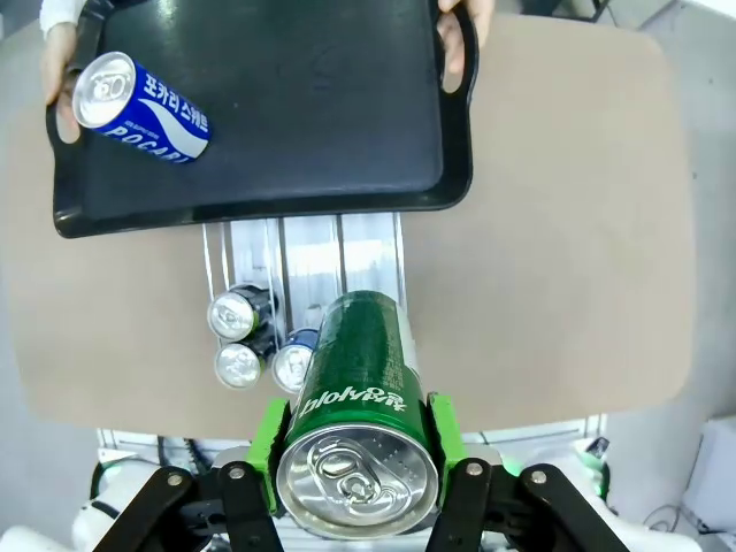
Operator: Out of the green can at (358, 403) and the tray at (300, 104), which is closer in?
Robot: The closer one is the green can.
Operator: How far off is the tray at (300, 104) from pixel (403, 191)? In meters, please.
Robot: About 0.121 meters, straight-line.
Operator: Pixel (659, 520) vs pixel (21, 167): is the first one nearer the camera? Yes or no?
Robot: No
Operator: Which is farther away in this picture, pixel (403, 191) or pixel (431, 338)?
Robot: It would be pixel (431, 338).
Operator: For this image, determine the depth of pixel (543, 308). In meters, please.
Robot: It's 0.534 meters away.
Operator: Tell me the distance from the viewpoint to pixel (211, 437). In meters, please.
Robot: Looks like 0.574 meters.
